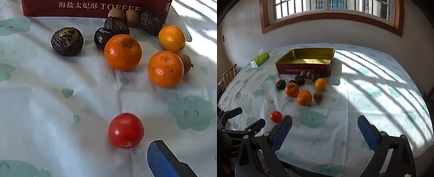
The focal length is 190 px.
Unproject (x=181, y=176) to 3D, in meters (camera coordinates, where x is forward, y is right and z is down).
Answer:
(0.078, 0.035, 0.039)

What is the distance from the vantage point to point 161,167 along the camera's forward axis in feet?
0.315

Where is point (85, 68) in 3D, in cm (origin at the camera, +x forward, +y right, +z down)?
(21.5, -2.6, -2.3)

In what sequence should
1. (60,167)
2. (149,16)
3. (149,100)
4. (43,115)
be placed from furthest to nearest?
(149,16), (149,100), (43,115), (60,167)

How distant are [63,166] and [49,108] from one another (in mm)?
58

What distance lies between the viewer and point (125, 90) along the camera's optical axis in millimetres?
206

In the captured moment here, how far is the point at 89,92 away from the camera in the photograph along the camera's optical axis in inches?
7.72

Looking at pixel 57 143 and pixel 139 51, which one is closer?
pixel 57 143

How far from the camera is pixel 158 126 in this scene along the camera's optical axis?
187 mm

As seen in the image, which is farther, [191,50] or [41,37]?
[191,50]

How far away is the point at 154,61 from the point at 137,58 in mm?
18

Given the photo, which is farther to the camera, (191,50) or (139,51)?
(191,50)

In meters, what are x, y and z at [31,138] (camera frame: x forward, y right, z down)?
(0.156, -0.066, 0.045)

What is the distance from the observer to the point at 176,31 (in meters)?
0.241

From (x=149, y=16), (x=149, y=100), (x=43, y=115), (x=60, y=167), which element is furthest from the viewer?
(x=149, y=16)

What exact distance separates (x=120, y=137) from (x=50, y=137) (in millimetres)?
61

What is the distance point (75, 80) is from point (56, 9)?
12.4 centimetres

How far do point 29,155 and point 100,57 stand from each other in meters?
0.136

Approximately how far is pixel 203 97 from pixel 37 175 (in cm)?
20.2

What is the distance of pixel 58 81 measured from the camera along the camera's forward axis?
0.198m

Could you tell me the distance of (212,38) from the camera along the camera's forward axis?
12.10 inches

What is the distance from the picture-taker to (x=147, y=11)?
0.262 metres

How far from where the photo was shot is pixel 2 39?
0.734 feet
